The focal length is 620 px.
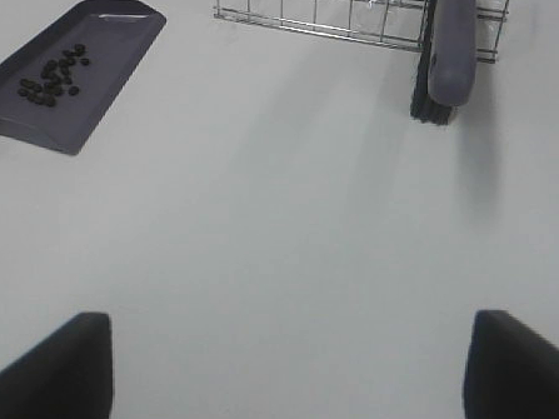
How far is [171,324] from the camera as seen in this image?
41.8 centimetres

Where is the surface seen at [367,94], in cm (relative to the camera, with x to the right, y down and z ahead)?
(8.2, -10.8, 58.1)

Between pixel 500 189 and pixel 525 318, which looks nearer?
pixel 525 318

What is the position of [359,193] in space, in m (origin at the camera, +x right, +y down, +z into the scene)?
(0.064, -0.013, 0.496)

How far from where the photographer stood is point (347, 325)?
1.367 feet

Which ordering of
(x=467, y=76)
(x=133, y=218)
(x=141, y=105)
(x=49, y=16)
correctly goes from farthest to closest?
(x=49, y=16), (x=141, y=105), (x=133, y=218), (x=467, y=76)

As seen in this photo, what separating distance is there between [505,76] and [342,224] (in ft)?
0.82

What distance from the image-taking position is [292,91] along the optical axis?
1.920ft

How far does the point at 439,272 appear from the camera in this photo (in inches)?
17.49

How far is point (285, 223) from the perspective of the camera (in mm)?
476

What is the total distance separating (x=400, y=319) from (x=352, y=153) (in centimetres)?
16.3

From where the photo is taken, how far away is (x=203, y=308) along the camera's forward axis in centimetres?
42.6

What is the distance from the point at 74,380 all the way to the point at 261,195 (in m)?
0.40

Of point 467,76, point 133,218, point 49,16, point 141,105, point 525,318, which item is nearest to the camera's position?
point 467,76

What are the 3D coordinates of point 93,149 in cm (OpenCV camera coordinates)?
(-15.8, -5.1, 53.3)

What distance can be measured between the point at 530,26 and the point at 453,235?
1.023 ft

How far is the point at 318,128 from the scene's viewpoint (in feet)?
1.80

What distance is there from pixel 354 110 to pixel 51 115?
0.27 metres

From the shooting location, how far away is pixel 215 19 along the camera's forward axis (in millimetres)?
668

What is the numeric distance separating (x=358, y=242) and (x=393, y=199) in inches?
2.07

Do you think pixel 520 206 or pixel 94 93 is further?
pixel 94 93

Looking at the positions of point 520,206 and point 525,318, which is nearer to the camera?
point 525,318

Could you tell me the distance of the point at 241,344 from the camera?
0.41m
